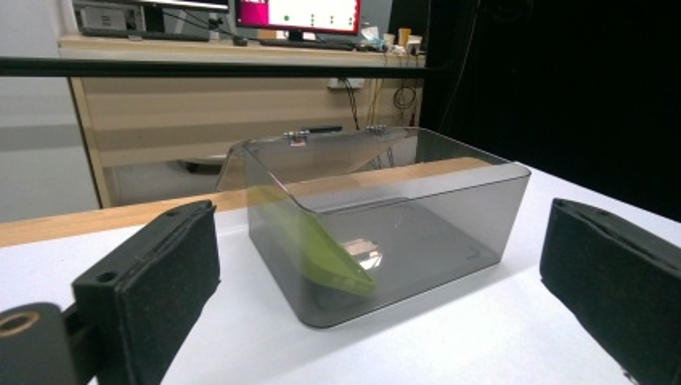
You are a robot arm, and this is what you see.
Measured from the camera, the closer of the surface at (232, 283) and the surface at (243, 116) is the surface at (232, 283).
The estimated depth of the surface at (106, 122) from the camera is 119.3 centimeters.
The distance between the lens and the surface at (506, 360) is 24.4 centimeters.
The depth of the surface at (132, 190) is 182.5 centimeters.
